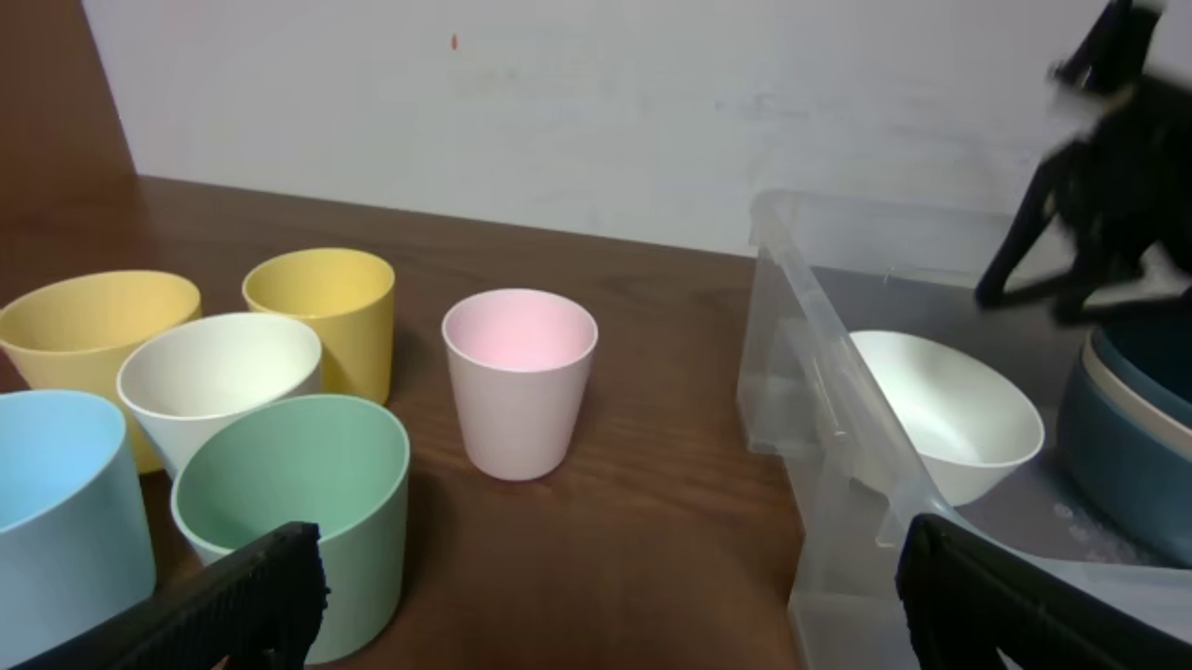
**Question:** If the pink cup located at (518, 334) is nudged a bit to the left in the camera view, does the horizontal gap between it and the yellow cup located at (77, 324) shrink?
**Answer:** yes

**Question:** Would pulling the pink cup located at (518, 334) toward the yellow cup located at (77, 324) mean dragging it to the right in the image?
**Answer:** no

